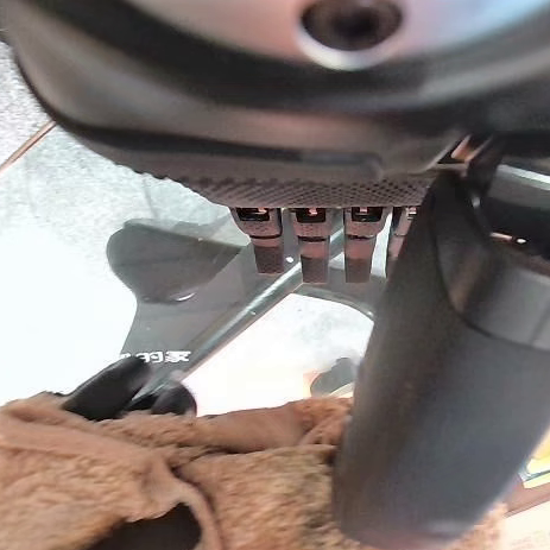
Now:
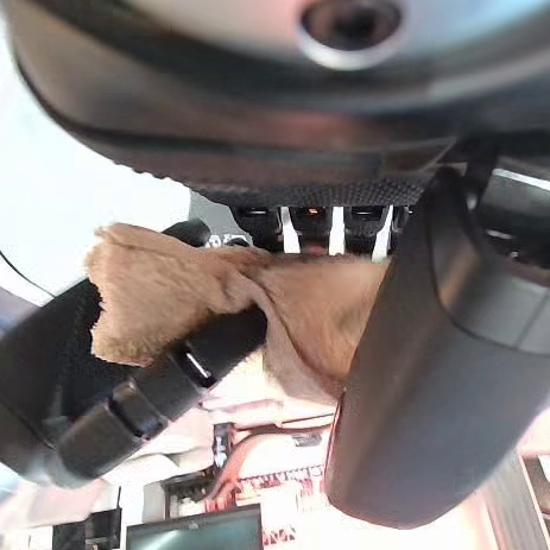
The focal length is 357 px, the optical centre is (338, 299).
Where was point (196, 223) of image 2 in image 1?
[135, 363]
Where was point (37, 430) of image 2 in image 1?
out of view
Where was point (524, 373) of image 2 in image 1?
on the gripper
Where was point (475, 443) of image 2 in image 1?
on the gripper
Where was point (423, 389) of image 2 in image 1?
on the gripper
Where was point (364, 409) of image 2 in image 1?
on the gripper
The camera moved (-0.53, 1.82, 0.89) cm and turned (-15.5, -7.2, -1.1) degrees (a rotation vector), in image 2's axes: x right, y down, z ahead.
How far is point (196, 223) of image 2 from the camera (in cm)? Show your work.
In image 1: (135, 363)
Lens distortion: small
Without the rotation = (135, 363) rotated by (15.5, 7.2, 1.1) degrees = (192, 261)
Shift in y = 261 - 223 = 38 px
Pixels from centre = 261 - 299 = -38 px
Depth = (focal length * move down - pixels from centre * move ahead) / shift = (357 * 1.82 - (-38) * 0.89) / 38 = (649.74 - (-33.82)) / 38 = 683.56 / 38 = 18.0 cm
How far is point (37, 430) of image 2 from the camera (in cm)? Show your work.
In image 1: out of view, so can't triangulate
Estimated depth ~ 17.8 cm
